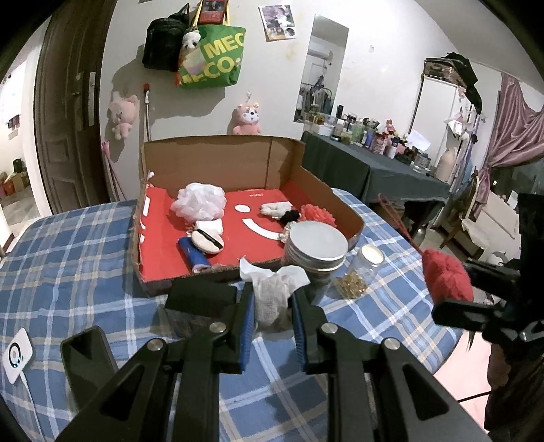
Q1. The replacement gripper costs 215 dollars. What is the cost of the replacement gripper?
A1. The replacement gripper costs 215 dollars.

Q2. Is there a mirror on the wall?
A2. Yes, there is.

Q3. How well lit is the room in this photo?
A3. The room is brightly and fairly evenly lit.

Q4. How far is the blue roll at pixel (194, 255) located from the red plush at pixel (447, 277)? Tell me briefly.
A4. 295 mm or so.

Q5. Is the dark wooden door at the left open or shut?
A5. Open

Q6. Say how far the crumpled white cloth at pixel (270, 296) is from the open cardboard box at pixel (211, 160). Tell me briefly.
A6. Around 390 mm.

